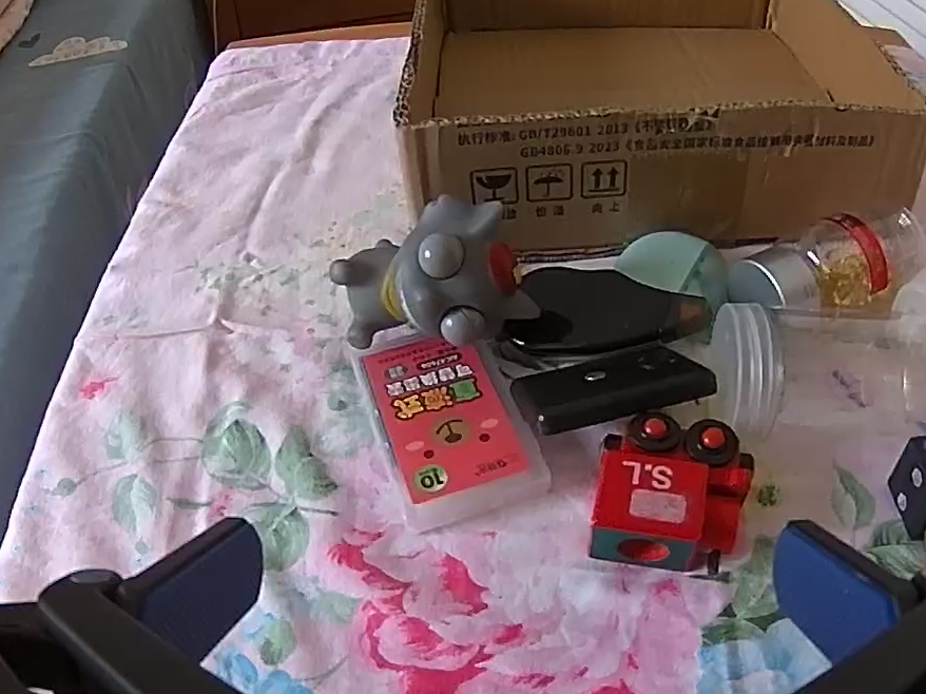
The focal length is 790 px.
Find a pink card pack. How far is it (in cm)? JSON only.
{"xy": [450, 435], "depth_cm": 29.4}
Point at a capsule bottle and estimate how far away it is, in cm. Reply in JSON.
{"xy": [841, 255], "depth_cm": 31.5}
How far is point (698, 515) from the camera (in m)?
0.247
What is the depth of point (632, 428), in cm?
27.2
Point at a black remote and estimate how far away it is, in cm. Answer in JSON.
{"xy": [614, 387], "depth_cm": 28.2}
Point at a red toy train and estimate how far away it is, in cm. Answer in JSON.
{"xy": [667, 493], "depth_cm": 25.3}
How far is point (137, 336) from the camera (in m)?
0.348
